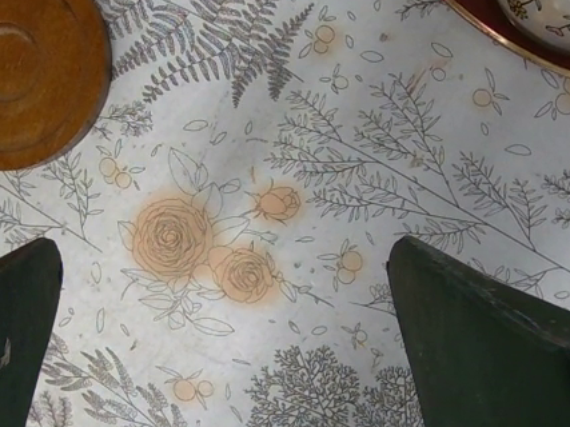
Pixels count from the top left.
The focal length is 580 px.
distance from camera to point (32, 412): 30 centimeters
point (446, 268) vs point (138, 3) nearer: point (446, 268)
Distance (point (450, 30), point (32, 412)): 29 centimeters
